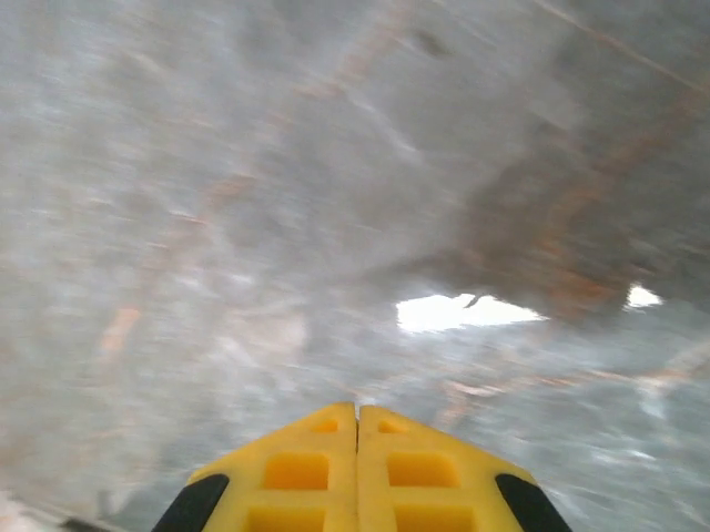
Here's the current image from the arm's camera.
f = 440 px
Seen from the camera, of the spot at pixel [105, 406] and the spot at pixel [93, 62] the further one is the spot at pixel [105, 406].
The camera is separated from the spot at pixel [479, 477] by 6.3 cm.
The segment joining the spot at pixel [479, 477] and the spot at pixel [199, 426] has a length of 19.1 cm.
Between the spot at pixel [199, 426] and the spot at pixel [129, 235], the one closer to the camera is the spot at pixel [129, 235].
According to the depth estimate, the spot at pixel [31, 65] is 15.9 cm from the camera.
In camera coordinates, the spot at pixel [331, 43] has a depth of 9.9 cm.
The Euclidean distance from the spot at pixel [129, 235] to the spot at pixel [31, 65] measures 7.0 cm.
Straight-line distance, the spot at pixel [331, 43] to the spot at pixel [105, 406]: 27.3 cm.
